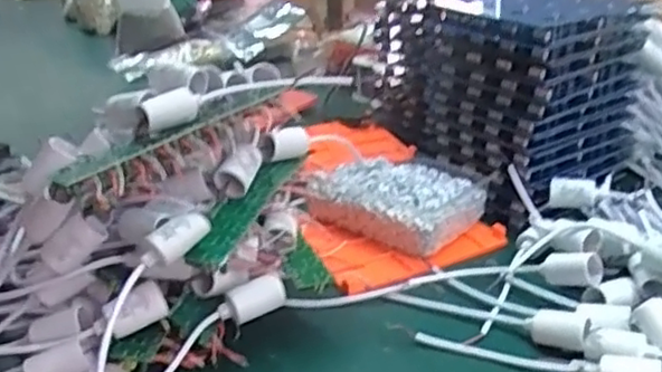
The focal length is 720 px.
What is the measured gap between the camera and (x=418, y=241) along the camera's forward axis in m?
0.718

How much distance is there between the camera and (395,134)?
1.024 metres

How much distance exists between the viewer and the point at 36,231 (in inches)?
22.06

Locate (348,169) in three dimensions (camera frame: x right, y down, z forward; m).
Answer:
(0.020, -0.019, 0.828)

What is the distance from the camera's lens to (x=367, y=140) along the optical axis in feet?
3.403

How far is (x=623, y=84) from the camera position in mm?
806

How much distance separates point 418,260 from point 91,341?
0.327 metres

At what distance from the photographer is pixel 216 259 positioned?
0.553m

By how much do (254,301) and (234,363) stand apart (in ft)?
0.171

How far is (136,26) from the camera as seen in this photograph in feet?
5.315

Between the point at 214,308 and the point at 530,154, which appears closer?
the point at 214,308

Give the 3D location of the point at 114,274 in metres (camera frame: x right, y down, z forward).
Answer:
(-0.173, 0.071, 0.577)

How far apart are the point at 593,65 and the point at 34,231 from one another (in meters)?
0.566

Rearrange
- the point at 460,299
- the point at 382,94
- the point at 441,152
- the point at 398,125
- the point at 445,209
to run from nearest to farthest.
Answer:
1. the point at 460,299
2. the point at 445,209
3. the point at 441,152
4. the point at 398,125
5. the point at 382,94

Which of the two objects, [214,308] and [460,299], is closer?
[214,308]

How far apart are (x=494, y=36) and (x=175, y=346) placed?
45.8 centimetres

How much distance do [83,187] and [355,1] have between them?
1041 millimetres

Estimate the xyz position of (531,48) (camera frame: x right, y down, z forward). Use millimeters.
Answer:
(202, -139, 724)

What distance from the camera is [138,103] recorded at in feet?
1.917

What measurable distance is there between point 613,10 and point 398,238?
33.4cm

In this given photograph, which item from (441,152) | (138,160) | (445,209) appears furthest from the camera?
(441,152)

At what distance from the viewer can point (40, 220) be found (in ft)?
1.816

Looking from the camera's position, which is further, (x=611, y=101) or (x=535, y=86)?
(x=611, y=101)
